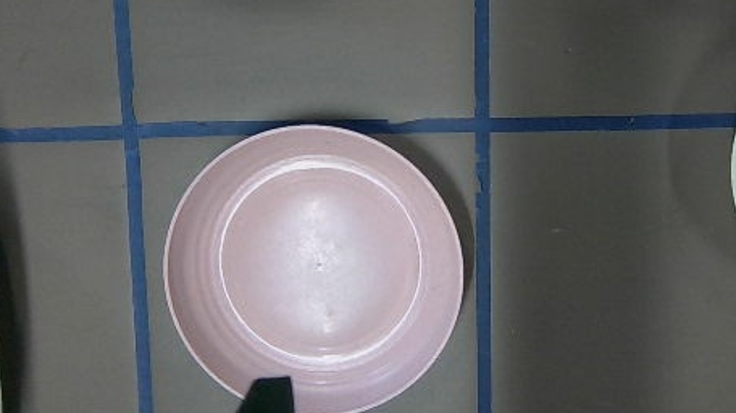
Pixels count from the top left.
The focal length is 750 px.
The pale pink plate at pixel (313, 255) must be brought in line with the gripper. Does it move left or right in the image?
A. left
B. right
B. right
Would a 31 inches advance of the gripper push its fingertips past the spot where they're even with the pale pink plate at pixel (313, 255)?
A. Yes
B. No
A. Yes
